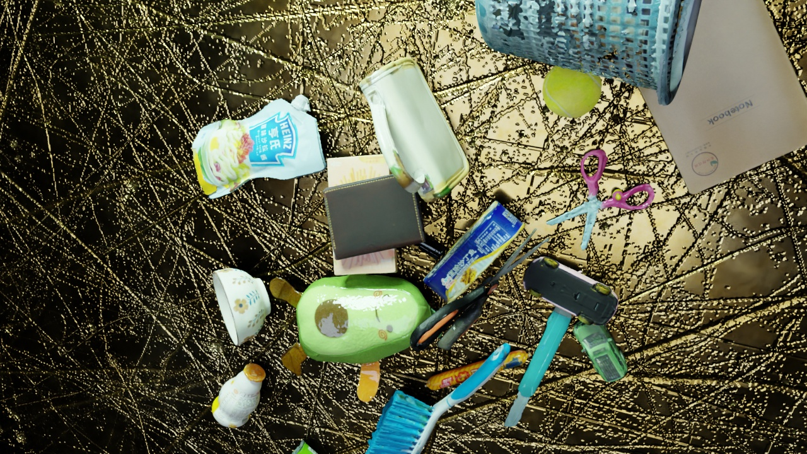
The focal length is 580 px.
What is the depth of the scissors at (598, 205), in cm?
72.0
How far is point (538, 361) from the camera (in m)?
0.798
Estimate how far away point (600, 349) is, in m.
0.745
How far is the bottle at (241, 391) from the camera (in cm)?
91.5
